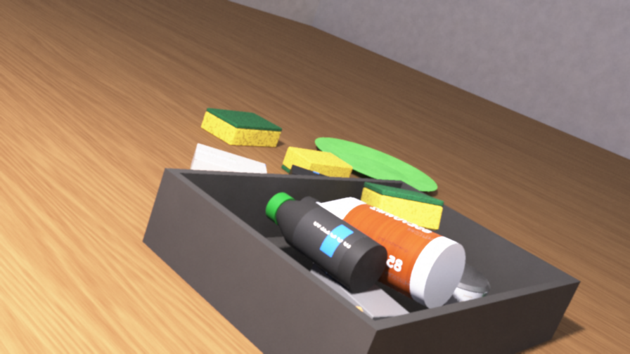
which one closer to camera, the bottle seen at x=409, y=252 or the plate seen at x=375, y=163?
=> The bottle
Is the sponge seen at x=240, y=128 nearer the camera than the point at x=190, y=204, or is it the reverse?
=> The point at x=190, y=204
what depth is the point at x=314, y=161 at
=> Approx. 97.9 centimeters
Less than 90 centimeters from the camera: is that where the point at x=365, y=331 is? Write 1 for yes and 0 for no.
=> 1
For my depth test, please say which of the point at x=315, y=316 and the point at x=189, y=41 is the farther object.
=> The point at x=189, y=41
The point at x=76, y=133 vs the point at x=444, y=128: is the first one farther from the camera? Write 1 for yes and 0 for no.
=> 0
